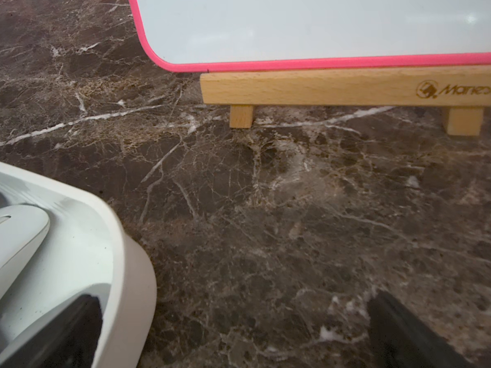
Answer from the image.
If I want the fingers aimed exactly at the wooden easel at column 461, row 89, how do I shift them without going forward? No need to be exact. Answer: right by 12 cm and up by 5 cm
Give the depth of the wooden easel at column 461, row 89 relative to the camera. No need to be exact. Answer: 15 cm
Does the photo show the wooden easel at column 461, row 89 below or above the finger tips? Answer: above
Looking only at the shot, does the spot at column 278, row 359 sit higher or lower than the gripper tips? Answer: lower
